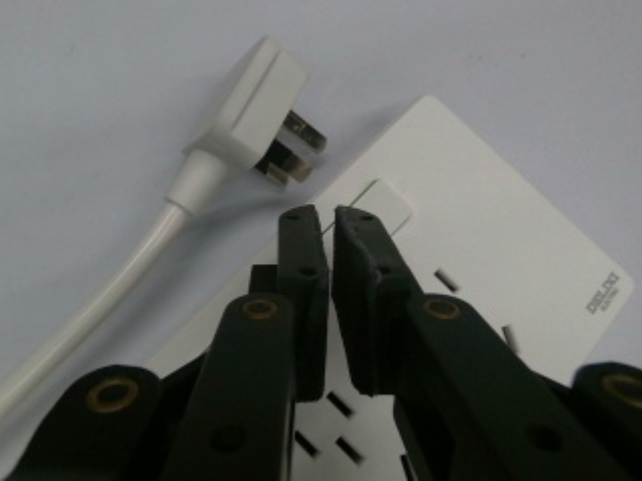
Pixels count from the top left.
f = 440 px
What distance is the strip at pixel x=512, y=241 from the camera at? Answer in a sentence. I'd say 0.129m.
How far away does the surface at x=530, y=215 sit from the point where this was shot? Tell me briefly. Estimated at 0.133m.
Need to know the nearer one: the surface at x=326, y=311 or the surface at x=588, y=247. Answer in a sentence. The surface at x=326, y=311 is in front.
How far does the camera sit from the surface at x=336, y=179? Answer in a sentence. The depth is 0.125m.
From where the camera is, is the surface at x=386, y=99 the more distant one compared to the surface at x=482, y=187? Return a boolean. True
